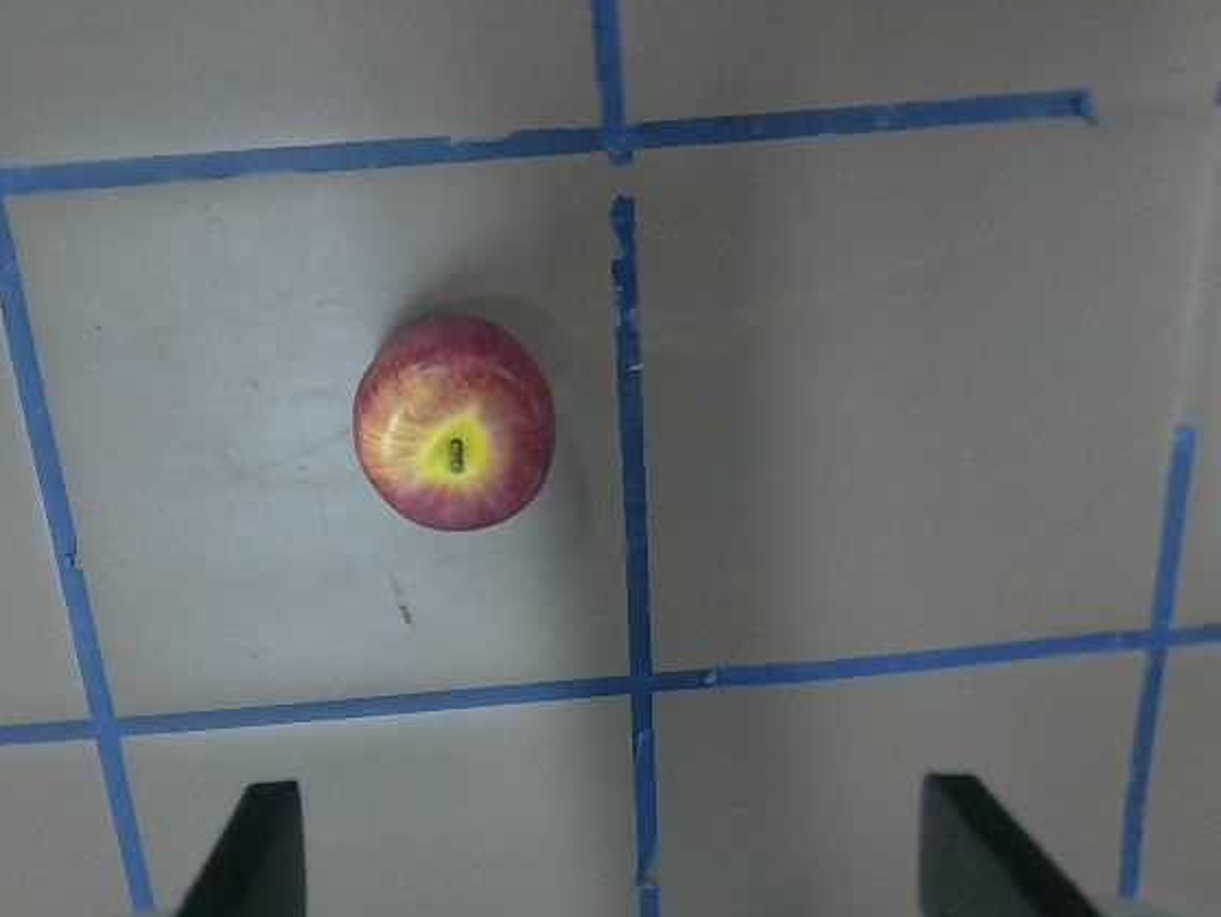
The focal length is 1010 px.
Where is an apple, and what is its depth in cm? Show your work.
Position in the image: (456, 410)
Endpoints: (454, 316), (454, 530)
Apparent size = 530 − 316 = 214 px
True size ≈ 7.8 cm
Distance from the camera = focal length × true size ÷ apparent size = 1010 × 7.8 ÷ 214 = 36.8 cm
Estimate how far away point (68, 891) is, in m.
0.484
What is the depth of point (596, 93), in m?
0.383
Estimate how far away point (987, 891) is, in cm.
12.3
